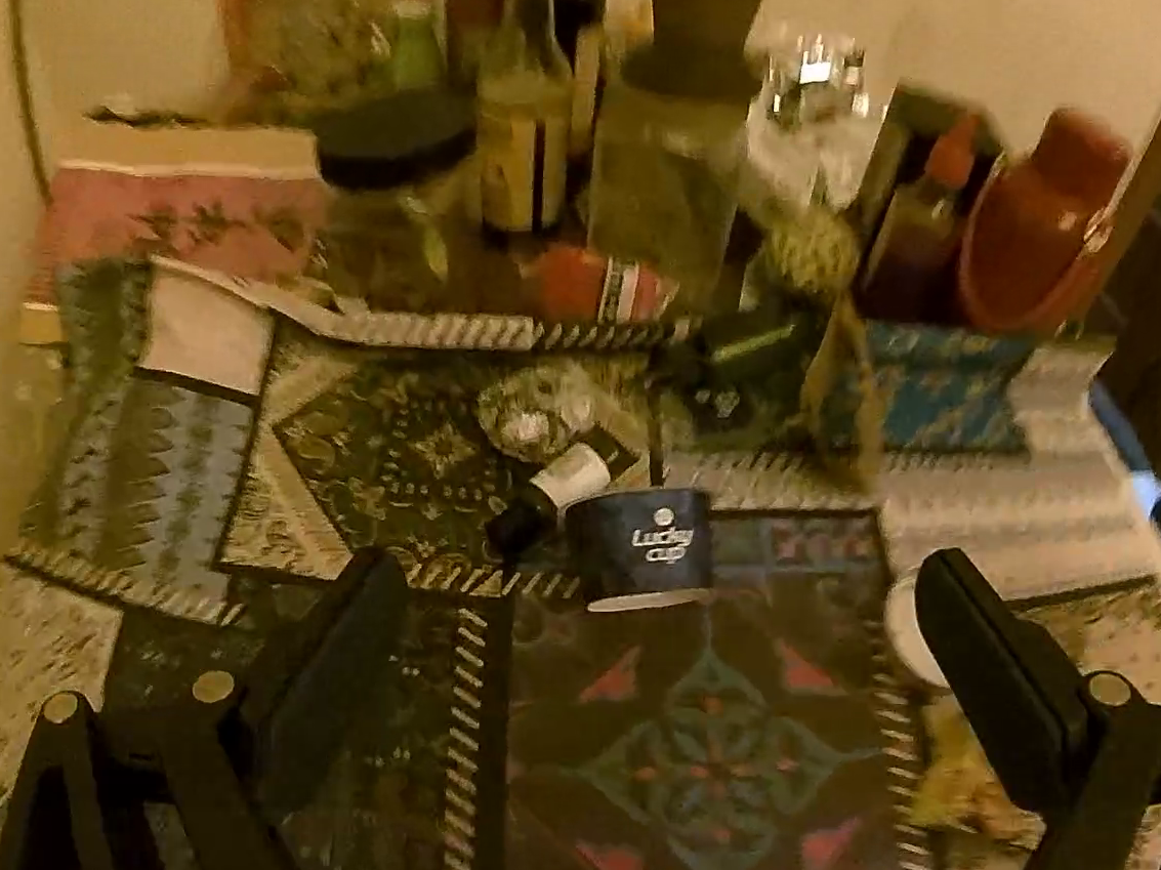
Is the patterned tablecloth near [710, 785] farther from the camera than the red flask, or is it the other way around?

the red flask

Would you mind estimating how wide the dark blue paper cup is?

~6 centimeters

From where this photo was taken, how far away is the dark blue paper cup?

~25 centimeters

